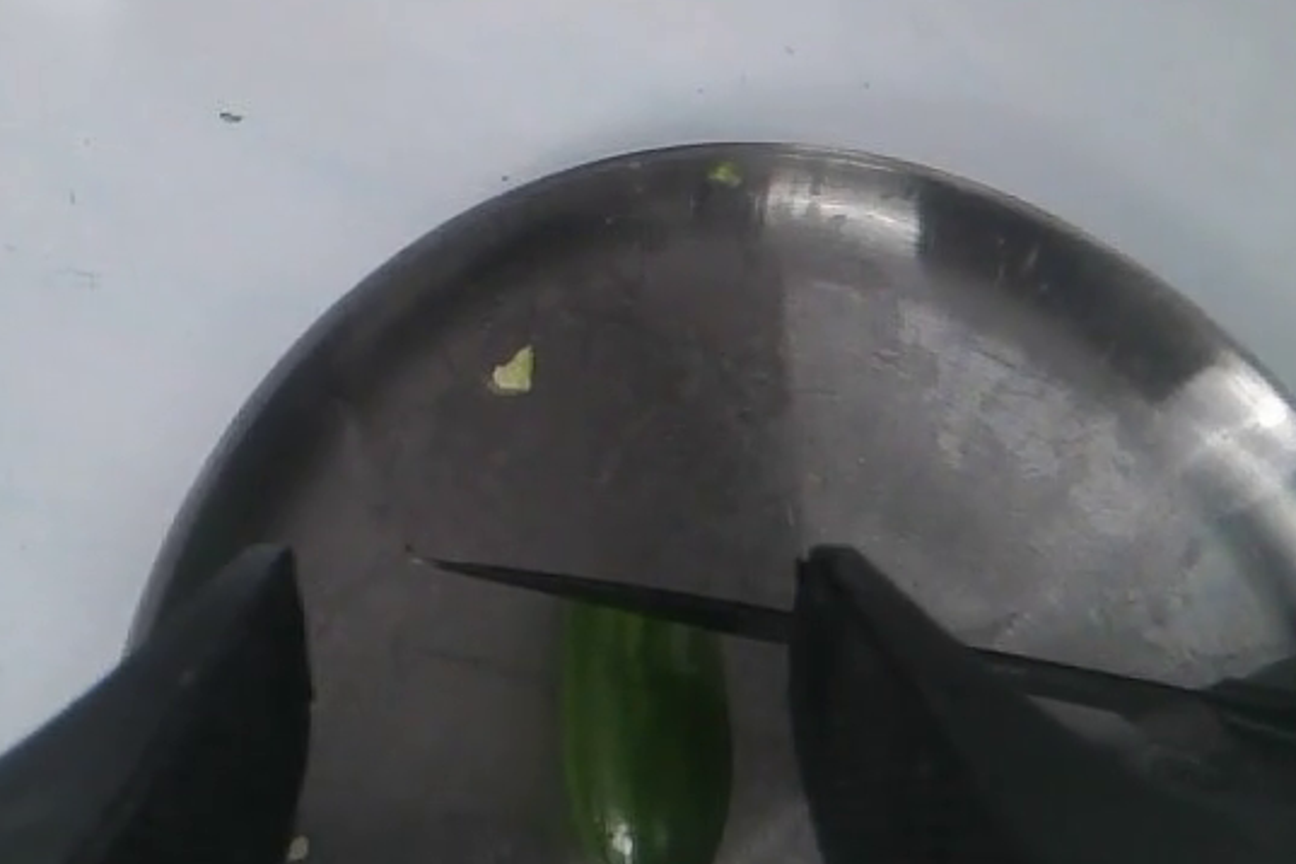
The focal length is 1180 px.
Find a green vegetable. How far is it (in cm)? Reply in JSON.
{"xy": [643, 754], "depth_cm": 20.2}
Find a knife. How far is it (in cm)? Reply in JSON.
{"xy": [734, 619], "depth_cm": 23.7}
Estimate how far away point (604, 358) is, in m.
0.254
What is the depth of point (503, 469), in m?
0.241
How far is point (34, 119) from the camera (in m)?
0.263
